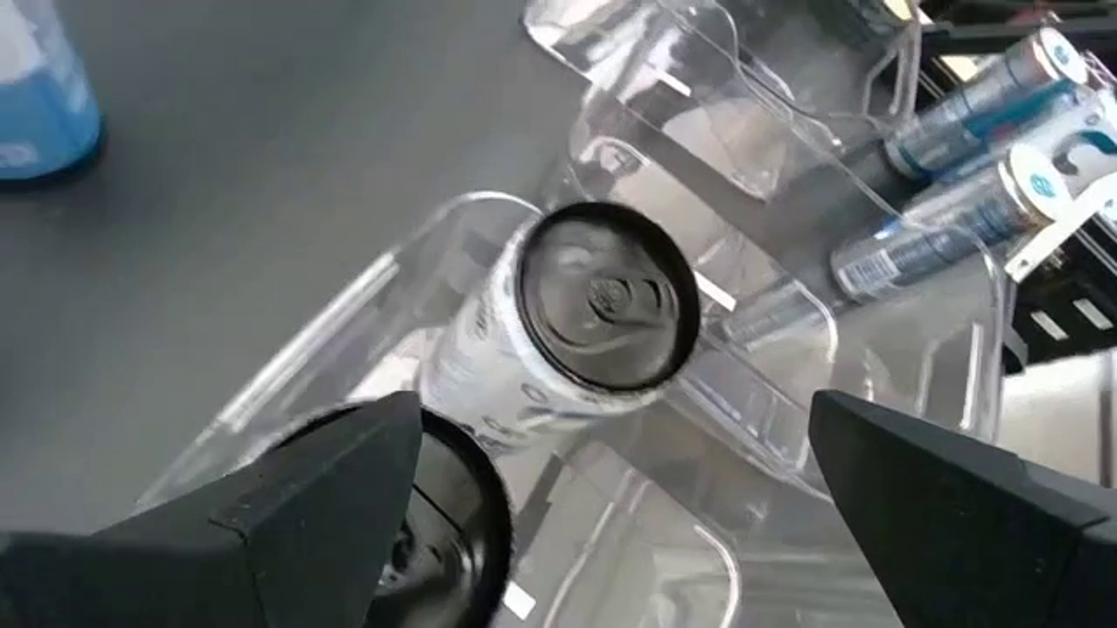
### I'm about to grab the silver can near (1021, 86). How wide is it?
Approx. 5.7 centimetres.

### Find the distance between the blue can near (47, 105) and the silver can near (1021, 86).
Approx. 59.7 centimetres.

